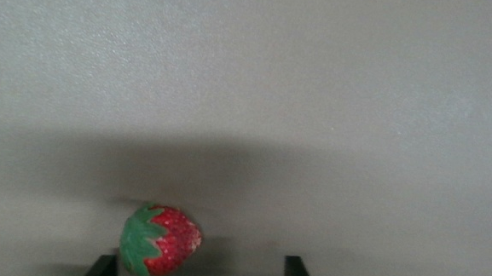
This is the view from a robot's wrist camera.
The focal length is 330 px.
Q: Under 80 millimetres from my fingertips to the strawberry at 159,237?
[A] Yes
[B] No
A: A
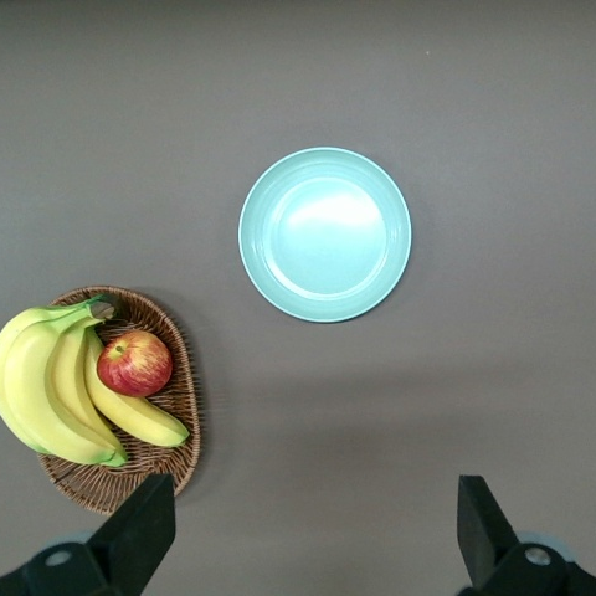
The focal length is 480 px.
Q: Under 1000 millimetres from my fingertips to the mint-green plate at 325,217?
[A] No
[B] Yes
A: B
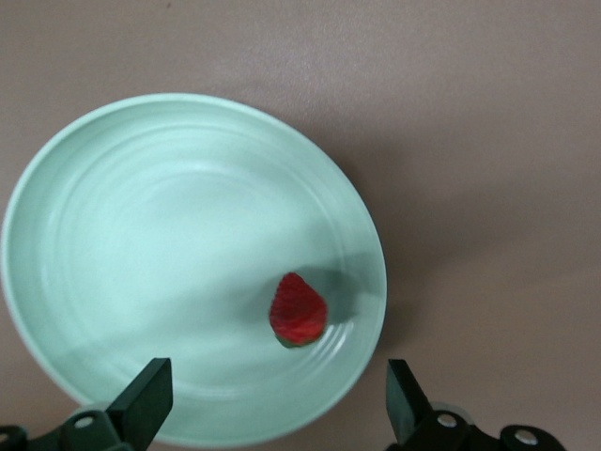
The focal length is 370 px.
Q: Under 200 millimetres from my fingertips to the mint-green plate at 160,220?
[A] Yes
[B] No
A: A
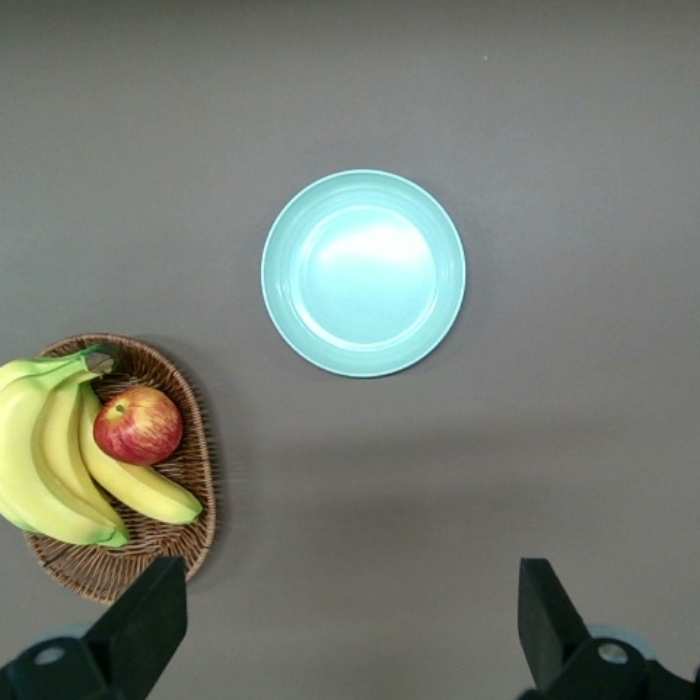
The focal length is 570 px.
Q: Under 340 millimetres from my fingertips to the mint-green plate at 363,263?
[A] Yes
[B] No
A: B
